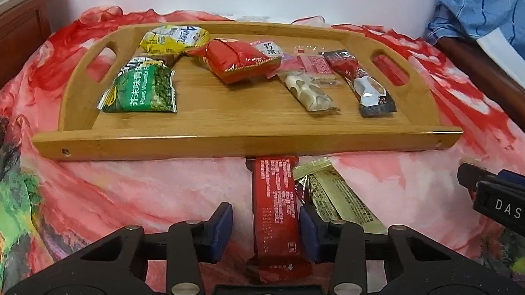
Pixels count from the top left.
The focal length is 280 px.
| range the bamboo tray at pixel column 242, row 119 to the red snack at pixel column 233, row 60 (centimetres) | 5.5 |
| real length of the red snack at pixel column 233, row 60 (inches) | 3.0 |
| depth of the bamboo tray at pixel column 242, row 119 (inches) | 9.1 |
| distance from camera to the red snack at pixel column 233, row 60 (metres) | 0.240 |
